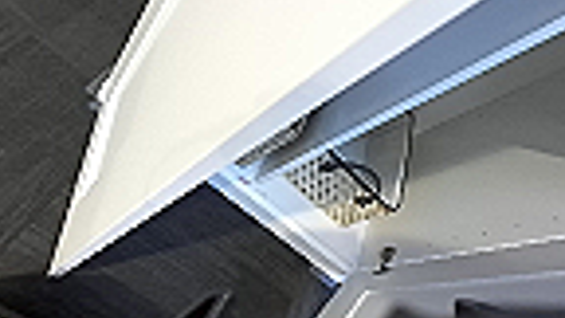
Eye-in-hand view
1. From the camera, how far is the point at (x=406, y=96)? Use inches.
The point at (x=406, y=96) sits about 22.5 inches away.
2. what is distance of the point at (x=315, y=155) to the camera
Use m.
Roughly 0.733 metres from the viewpoint.
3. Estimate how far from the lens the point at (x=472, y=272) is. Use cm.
Close to 71.9 centimetres.
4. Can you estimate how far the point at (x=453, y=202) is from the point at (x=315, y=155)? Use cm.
I'd say 42.9 centimetres.
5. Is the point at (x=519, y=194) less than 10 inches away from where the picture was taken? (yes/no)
No.
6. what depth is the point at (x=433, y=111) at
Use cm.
I'd say 118.4 centimetres.
